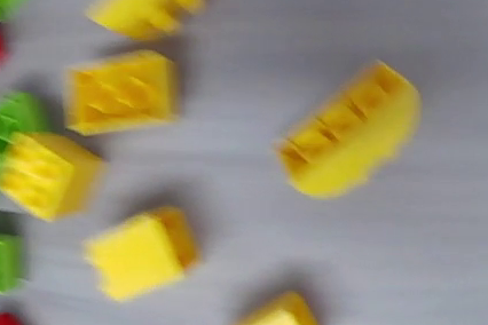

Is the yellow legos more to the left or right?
left

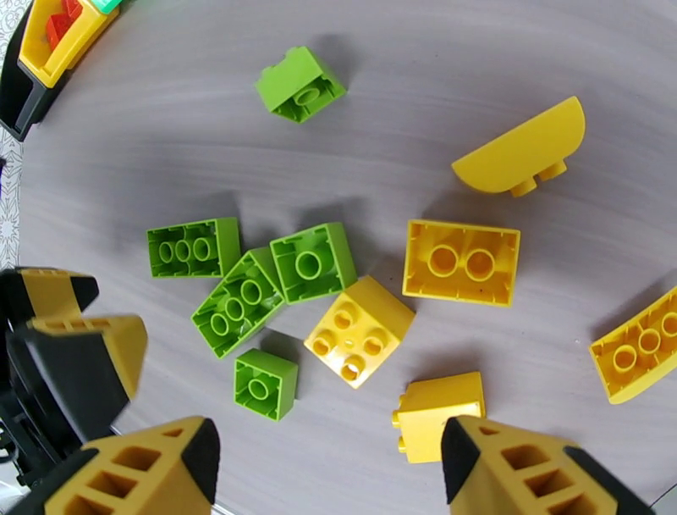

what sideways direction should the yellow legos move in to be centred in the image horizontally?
left

